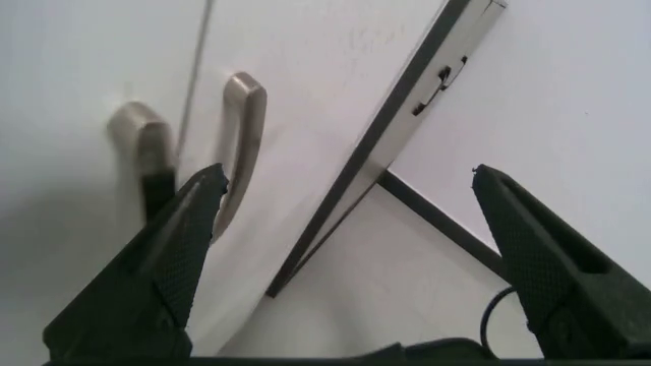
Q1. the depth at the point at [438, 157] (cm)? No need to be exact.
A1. Measured from the camera, the point at [438, 157] is 106 cm away.

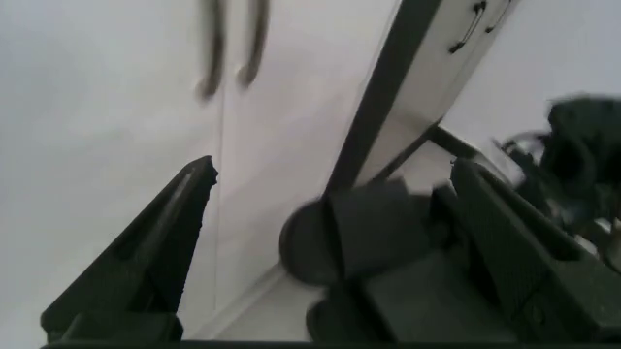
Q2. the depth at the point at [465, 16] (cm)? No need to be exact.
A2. Measured from the camera, the point at [465, 16] is 69 cm away.

